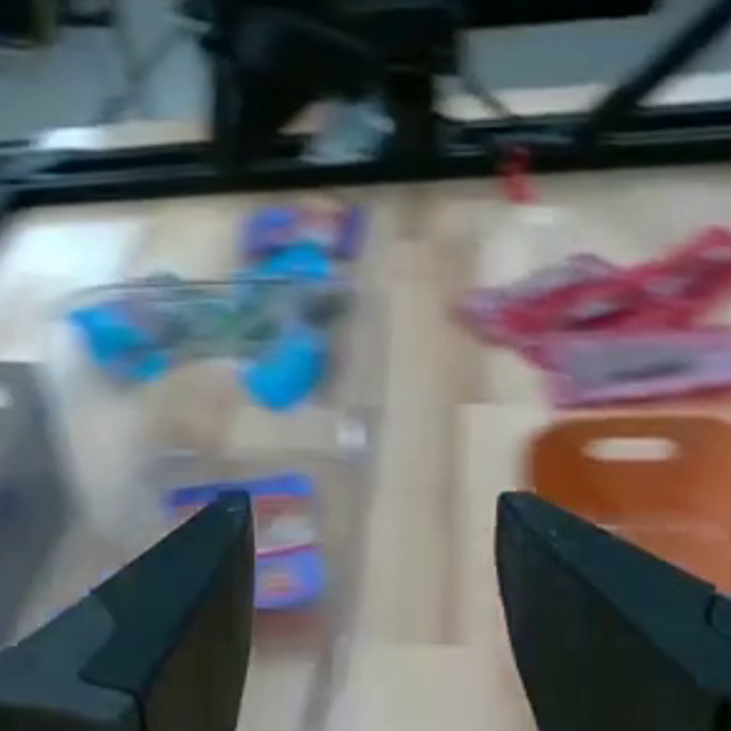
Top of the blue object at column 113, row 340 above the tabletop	2.7 centimetres
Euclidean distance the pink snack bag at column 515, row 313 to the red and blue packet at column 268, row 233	21.6 centimetres
